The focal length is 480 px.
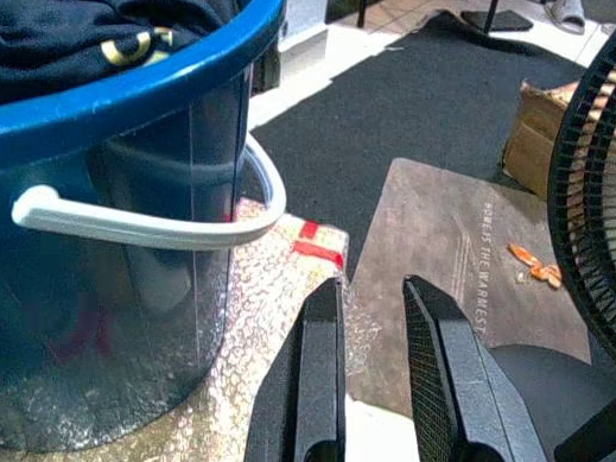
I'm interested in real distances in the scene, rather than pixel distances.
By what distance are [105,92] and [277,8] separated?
0.091 m

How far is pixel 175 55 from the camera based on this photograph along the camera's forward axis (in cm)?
16.3

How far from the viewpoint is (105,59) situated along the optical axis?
0.610 ft

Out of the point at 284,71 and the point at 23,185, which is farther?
the point at 284,71

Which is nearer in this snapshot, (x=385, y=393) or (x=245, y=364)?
(x=245, y=364)

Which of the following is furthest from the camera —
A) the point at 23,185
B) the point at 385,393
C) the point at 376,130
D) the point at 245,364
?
the point at 376,130

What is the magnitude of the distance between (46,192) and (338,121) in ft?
3.172

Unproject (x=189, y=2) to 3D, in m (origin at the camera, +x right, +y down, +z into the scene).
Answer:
(-0.059, -0.114, 0.245)

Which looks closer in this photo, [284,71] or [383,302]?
[383,302]

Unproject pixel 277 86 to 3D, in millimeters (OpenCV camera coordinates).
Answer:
(-73, -340, 1148)

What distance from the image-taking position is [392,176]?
3.159 feet

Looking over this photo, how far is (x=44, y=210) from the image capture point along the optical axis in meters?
0.143

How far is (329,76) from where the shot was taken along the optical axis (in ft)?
3.971

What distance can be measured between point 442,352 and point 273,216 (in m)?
0.171

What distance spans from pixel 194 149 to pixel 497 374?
154 millimetres

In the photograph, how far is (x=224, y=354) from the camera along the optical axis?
1.308ft

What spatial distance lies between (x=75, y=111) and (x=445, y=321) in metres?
0.115

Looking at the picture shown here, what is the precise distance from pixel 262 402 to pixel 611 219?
13.46 inches

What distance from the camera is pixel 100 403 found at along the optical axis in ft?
0.964

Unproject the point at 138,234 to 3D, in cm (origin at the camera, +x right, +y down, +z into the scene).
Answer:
(-5.7, 0.1, 16.6)

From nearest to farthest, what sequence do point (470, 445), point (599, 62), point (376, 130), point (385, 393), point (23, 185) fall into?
1. point (470, 445)
2. point (23, 185)
3. point (599, 62)
4. point (385, 393)
5. point (376, 130)

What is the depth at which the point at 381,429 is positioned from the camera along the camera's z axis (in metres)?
0.613

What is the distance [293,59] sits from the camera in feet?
3.832
